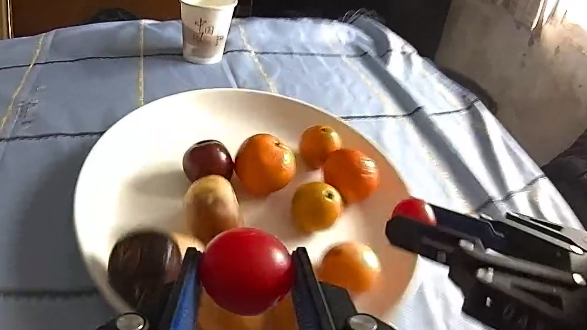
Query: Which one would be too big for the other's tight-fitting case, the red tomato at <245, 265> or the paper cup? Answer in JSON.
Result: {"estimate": "the paper cup"}
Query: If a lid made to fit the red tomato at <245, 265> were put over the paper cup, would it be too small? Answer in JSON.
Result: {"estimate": "yes"}
